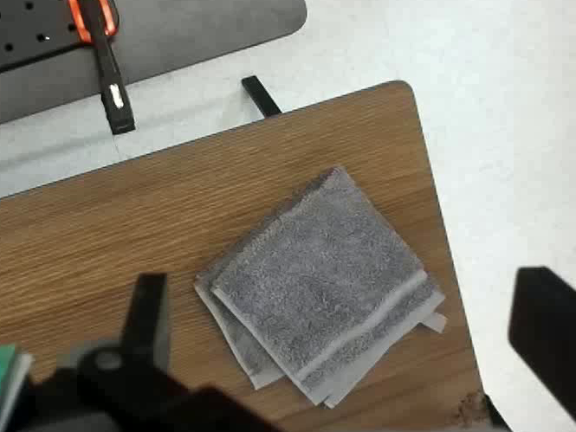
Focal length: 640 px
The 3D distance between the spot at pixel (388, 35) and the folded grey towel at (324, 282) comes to 0.8 m.
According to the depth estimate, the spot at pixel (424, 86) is 1.3 m from the camera.
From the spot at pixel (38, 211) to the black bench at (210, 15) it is 0.2 m.
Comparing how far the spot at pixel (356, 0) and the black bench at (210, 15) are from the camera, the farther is the spot at pixel (356, 0).
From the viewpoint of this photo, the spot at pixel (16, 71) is 0.5 m away.
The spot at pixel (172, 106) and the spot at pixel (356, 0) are 0.4 m apart.
